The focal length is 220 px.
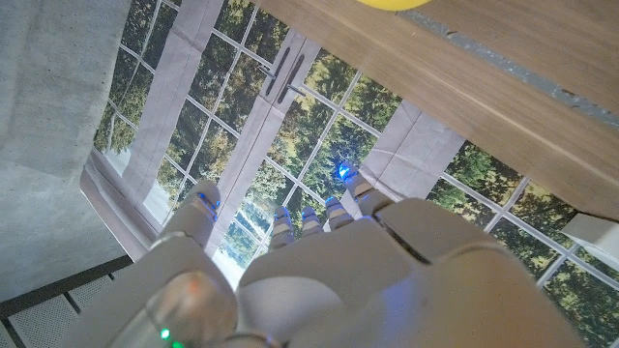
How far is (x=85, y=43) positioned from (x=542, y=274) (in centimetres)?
135.3

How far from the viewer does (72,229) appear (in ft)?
3.411

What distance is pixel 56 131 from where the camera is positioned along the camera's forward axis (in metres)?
0.788

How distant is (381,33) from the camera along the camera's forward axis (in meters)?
0.305

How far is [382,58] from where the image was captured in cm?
37.1

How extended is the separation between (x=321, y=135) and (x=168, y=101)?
53.0 centimetres

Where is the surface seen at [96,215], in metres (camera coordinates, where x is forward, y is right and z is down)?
(1.103, -1.061, 0.169)

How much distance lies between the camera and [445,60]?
266 mm

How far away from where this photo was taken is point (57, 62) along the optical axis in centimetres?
69.2

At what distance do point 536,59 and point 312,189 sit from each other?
425 mm

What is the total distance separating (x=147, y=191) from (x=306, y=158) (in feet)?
1.962

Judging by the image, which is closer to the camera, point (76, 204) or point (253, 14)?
point (253, 14)

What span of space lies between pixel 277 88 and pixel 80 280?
4.973ft

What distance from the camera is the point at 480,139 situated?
40.3 centimetres

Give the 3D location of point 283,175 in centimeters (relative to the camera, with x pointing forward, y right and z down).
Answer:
(57.9, -5.5, -0.9)

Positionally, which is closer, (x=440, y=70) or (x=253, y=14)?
(x=440, y=70)

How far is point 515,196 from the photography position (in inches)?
16.75

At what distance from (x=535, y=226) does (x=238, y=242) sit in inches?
26.68

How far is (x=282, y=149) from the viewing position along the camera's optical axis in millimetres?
577

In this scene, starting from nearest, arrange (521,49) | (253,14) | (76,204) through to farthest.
(521,49)
(253,14)
(76,204)

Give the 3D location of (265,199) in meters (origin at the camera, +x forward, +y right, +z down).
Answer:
(0.599, -0.108, 0.053)

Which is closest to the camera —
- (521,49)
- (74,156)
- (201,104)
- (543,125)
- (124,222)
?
(521,49)

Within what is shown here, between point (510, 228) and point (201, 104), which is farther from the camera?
point (201, 104)
